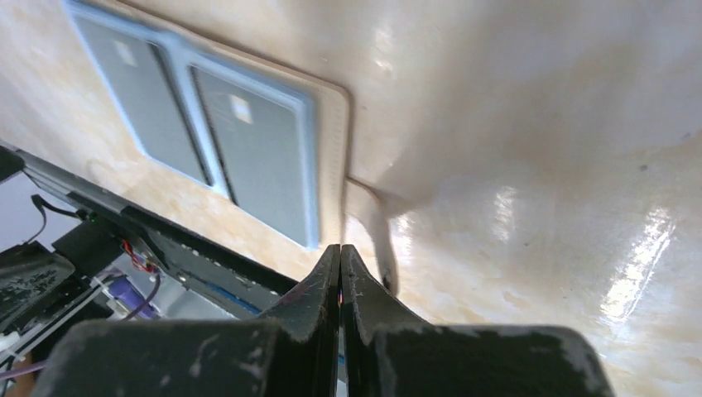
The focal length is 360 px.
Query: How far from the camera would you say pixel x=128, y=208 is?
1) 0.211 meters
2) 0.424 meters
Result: 2
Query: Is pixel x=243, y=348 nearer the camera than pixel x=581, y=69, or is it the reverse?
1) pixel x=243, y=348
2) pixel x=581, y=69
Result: 1
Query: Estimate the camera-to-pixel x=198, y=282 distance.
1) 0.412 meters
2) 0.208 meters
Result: 1
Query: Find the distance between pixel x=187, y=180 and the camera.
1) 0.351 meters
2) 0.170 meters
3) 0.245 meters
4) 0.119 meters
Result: 3
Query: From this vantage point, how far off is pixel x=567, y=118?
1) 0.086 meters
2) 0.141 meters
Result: 1
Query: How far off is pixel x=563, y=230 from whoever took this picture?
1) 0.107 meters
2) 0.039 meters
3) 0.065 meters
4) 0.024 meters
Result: 1
